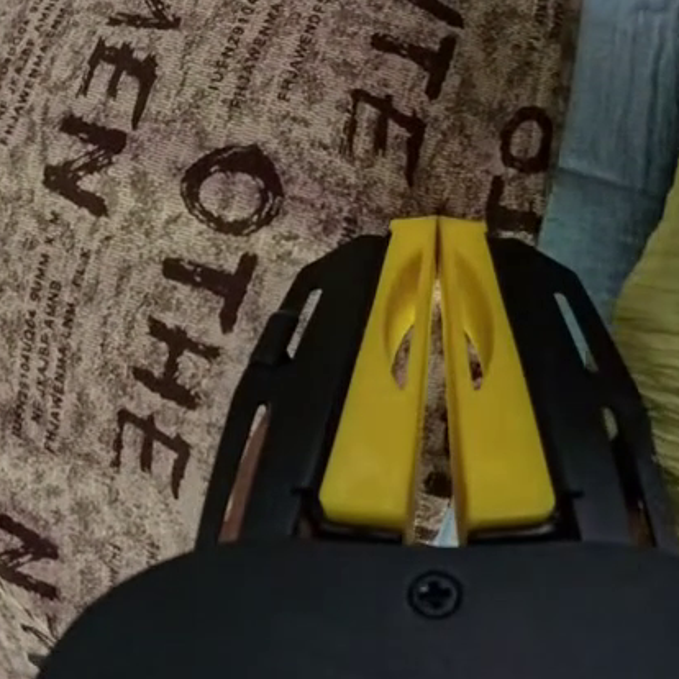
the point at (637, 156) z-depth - 9 inches
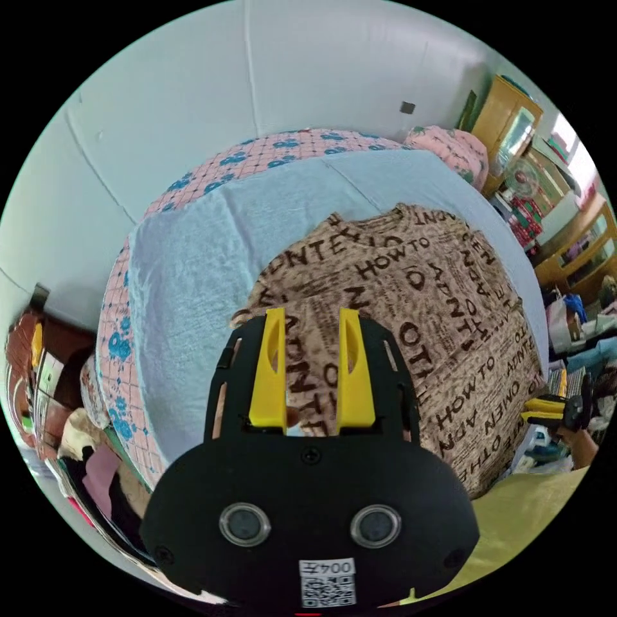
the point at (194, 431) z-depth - 11 inches
